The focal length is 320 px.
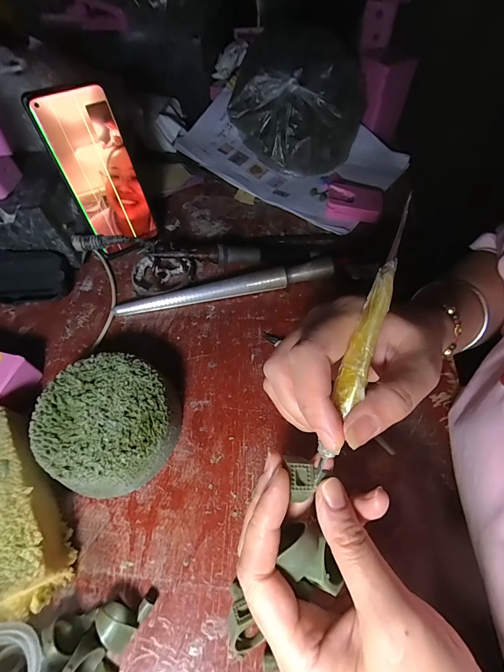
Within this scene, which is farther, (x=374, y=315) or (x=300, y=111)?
(x=300, y=111)

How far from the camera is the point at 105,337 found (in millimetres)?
329

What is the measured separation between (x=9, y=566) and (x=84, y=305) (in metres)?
0.236

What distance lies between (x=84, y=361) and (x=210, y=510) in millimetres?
158

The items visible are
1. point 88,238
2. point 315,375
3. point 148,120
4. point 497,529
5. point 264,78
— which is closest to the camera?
point 315,375

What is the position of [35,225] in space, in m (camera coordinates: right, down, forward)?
(-0.214, -0.109, 0.317)

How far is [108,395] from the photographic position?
0.818ft

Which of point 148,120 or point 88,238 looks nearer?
point 88,238

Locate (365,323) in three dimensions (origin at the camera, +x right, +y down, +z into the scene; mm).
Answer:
(55, -6, 155)

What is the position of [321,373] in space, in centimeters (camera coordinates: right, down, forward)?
(3.3, 1.7, 15.0)

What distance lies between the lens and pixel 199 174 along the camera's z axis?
1.556ft

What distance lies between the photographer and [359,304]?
17.0 cm

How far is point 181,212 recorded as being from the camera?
17.11 inches

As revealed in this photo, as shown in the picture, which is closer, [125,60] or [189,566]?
[189,566]

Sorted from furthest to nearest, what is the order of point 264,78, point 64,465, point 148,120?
point 148,120 > point 264,78 > point 64,465

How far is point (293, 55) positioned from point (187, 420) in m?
0.505

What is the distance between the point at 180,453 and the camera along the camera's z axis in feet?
0.883

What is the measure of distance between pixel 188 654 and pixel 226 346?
8.95 inches

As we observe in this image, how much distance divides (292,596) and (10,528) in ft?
0.599

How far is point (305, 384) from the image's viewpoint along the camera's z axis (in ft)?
0.493

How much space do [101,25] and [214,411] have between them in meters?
0.515

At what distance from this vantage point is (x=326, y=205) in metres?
0.420

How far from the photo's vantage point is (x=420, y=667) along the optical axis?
0.123m
